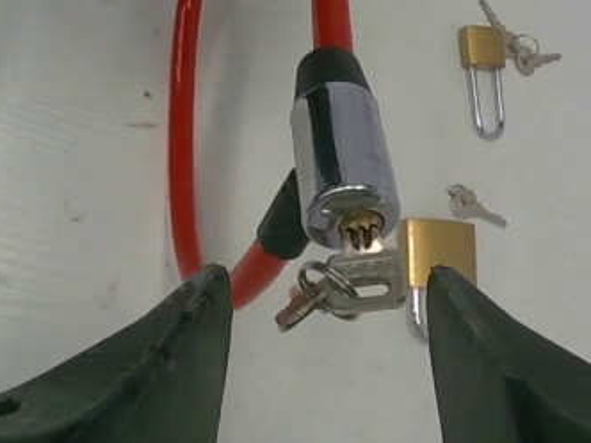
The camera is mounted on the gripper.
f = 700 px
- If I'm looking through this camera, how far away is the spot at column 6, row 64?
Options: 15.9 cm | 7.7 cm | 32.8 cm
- 32.8 cm
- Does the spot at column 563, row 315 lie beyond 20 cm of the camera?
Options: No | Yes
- Yes
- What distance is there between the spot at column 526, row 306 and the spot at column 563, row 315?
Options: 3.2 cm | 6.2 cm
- 3.2 cm
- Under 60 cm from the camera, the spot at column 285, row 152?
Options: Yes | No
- Yes
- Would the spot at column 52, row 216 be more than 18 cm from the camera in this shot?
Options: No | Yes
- Yes
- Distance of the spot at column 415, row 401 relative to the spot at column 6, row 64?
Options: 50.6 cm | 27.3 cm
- 27.3 cm
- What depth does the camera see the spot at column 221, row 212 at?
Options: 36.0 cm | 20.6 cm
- 36.0 cm
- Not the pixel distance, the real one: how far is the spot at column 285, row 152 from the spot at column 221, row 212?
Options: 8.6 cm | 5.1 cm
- 5.1 cm
